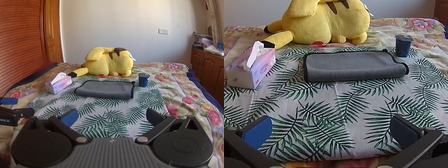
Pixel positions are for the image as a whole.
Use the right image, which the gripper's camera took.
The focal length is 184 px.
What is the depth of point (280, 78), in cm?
46.0
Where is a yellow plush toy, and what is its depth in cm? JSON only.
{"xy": [328, 19], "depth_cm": 69.9}
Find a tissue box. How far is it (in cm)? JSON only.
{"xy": [252, 69], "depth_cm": 39.3}
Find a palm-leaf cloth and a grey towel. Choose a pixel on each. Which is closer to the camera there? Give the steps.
Palm-leaf cloth: at (330, 108), depth ~ 35.7 cm
Grey towel: at (352, 67), depth ~ 49.7 cm
Depths: 35.7 < 49.7
Closer to the camera: palm-leaf cloth
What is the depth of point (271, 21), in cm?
159.8
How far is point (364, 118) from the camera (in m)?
0.34
